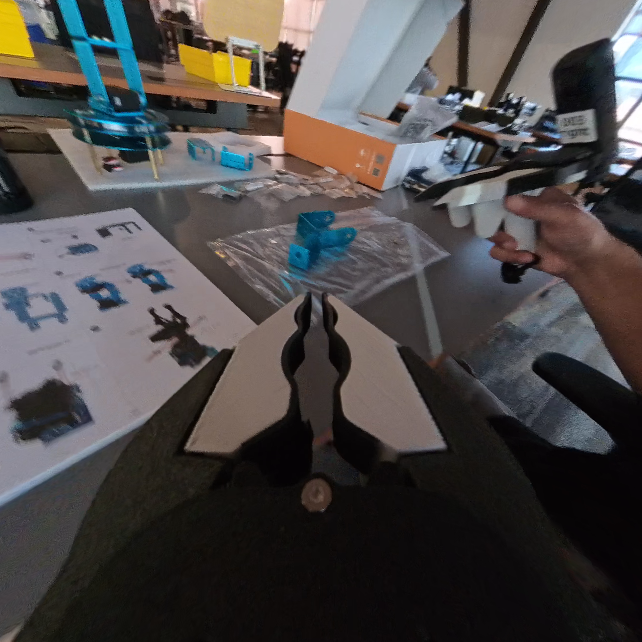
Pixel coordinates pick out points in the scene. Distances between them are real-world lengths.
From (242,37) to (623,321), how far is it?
155.3 centimetres

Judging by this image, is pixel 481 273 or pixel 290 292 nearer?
pixel 290 292

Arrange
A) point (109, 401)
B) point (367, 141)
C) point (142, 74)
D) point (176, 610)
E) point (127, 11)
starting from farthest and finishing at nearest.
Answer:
point (127, 11), point (142, 74), point (367, 141), point (109, 401), point (176, 610)

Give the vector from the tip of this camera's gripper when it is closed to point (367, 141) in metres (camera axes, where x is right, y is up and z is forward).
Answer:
(0.092, 0.343, 0.383)

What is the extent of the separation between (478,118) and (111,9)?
3.04m

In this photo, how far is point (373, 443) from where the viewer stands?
66 millimetres

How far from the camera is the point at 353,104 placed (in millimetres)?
751

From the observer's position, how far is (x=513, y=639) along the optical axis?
0.04 metres

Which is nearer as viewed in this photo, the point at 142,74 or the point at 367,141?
the point at 367,141

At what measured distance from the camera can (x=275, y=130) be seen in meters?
3.96

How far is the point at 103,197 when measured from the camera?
35.2cm

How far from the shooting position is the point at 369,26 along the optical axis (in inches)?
22.05

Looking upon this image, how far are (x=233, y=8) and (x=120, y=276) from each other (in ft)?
4.53

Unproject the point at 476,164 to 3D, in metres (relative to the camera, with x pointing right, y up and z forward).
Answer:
(2.472, 2.498, 4.286)

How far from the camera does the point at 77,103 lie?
0.94 metres

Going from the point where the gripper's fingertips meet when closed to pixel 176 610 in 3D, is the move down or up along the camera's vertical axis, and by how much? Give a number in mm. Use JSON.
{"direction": "down", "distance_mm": 56}

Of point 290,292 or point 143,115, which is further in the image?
point 143,115

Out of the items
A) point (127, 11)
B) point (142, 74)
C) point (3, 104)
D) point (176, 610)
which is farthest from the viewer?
point (127, 11)

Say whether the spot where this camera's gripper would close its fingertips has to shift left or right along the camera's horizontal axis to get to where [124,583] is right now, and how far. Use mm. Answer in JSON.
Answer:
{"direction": "left", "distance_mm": 30}

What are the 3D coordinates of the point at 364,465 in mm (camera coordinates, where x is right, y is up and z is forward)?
(12, -40, 73)

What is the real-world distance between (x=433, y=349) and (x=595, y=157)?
239 millimetres

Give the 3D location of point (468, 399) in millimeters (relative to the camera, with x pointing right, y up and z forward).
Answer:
(203, -107, 369)

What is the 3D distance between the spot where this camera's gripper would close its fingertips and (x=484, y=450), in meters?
0.11

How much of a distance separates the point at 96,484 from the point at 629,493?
371 mm

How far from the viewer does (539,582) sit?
1.63 inches

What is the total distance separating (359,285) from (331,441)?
0.18m

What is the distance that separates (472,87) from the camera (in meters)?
4.94
